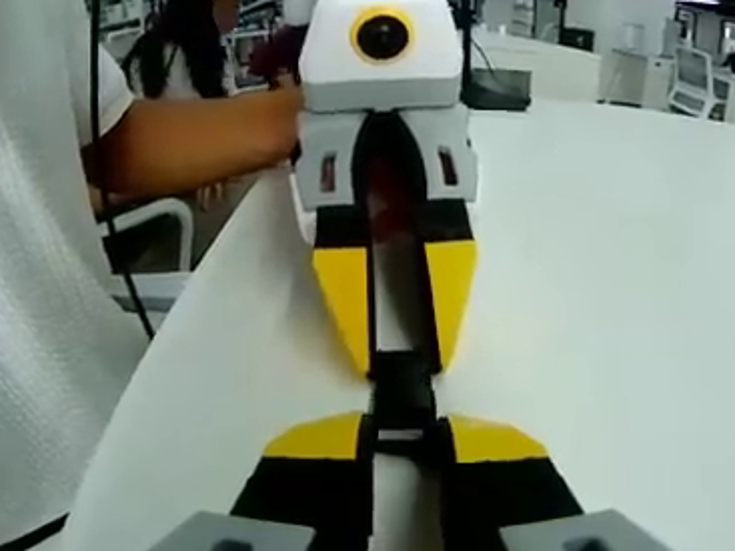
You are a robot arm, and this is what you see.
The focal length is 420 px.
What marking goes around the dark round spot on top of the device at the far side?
A colored ring goes around the dark round spot.

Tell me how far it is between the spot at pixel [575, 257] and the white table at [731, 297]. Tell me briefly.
Somewhere around 4 inches.

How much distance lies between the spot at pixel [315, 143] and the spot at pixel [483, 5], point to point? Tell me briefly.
About 254 inches.

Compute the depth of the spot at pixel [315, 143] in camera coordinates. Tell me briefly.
7 inches.

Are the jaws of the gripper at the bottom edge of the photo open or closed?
They are nearly closed, with a small black object between them.

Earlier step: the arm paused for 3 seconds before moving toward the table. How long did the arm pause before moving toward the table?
3 seconds

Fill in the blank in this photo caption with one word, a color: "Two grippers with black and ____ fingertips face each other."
Yellow

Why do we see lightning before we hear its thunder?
Light travels much faster through air than sound does.

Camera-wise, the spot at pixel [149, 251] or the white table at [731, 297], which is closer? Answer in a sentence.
The nearer one is the white table at [731, 297].

